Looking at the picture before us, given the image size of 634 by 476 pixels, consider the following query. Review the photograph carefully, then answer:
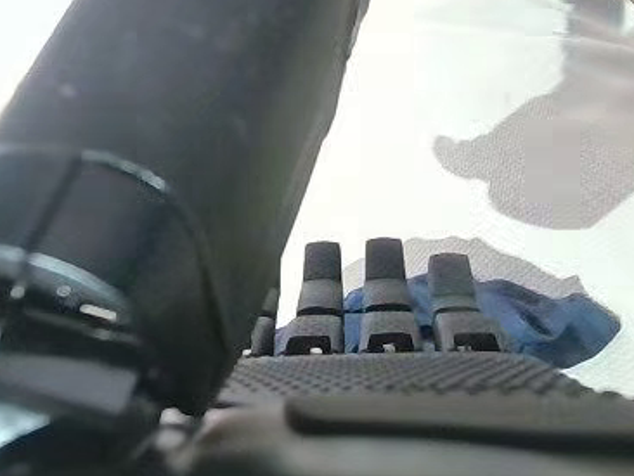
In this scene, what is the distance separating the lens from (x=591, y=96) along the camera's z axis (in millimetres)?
383

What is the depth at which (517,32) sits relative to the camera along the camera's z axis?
455mm

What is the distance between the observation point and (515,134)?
39.4 centimetres

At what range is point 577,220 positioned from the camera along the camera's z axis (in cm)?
33.1

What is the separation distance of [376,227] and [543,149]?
0.142 metres

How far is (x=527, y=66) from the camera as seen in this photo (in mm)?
426

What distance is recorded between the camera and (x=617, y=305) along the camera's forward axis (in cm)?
29.2

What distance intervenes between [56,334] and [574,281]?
31.5cm

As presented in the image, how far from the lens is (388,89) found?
51.3 centimetres

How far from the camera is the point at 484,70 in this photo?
0.447 meters

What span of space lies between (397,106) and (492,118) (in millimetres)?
107

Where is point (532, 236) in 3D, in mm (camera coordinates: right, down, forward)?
(142, -2, 343)

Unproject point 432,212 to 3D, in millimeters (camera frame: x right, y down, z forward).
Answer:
(90, -21, 406)

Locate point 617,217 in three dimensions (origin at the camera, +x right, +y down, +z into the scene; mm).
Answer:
(183, -13, 320)

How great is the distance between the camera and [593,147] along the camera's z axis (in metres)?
0.356
